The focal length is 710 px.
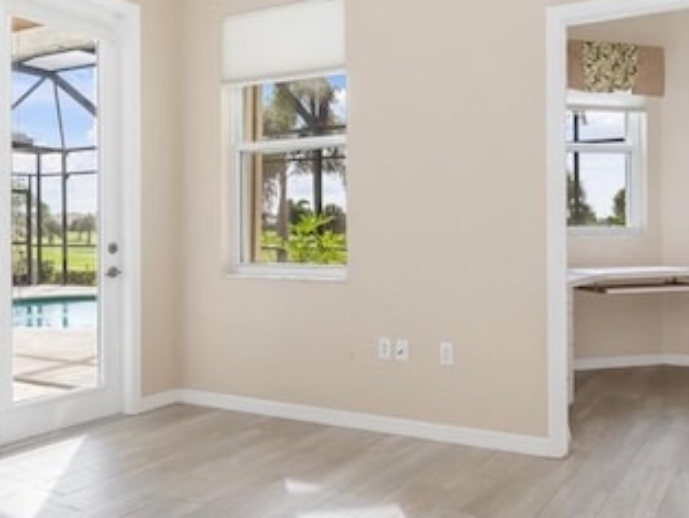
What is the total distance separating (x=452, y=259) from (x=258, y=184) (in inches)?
62.1

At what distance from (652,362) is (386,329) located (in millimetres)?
2834

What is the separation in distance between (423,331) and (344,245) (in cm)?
79

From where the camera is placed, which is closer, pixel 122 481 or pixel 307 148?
pixel 122 481

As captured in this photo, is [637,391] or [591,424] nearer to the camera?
[591,424]

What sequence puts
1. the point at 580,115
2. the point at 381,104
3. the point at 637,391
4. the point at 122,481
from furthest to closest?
the point at 580,115 > the point at 637,391 > the point at 381,104 > the point at 122,481

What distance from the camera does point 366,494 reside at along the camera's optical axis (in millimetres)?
3069

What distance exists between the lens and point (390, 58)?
3923mm

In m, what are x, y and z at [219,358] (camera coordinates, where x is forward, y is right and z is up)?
(4.70, -0.79, -0.63)

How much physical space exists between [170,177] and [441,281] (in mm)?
2026

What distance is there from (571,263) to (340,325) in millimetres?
2480

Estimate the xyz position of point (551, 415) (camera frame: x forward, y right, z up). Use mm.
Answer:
(3494, 1034, -773)

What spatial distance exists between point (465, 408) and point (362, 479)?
0.78 m

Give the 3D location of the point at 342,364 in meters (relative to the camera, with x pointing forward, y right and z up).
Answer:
(4.19, 0.00, -0.61)

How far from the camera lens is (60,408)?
4.26 meters

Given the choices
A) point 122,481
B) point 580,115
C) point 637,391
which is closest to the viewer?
point 122,481

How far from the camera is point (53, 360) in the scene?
14.1ft

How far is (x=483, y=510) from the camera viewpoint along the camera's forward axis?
2.86m

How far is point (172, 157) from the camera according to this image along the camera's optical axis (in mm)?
4793

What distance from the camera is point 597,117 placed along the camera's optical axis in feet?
19.0

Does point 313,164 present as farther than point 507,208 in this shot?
Yes

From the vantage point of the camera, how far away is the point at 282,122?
458 centimetres

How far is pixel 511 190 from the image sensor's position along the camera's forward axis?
140 inches
